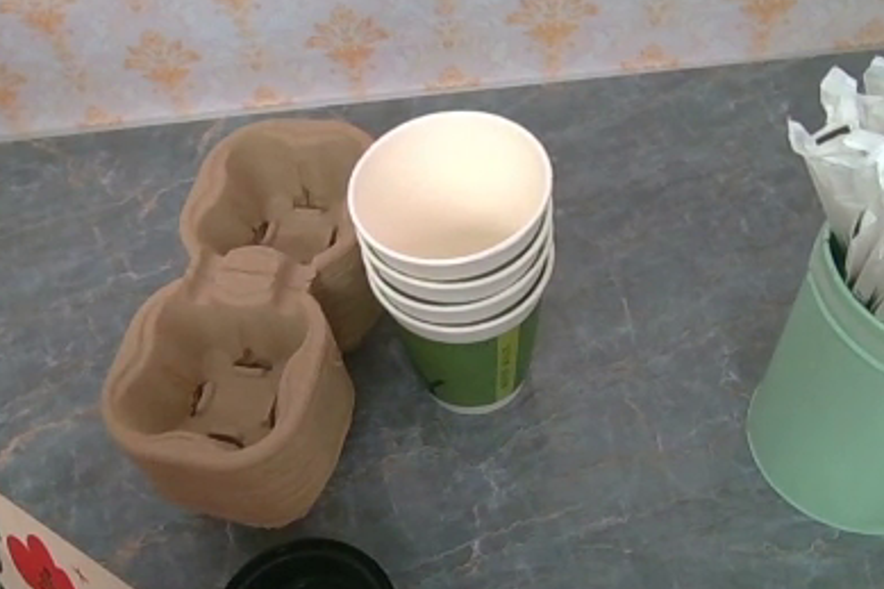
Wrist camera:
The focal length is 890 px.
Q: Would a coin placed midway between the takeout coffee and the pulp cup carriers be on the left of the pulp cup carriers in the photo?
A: no
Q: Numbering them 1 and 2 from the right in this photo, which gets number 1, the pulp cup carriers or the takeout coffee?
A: the takeout coffee
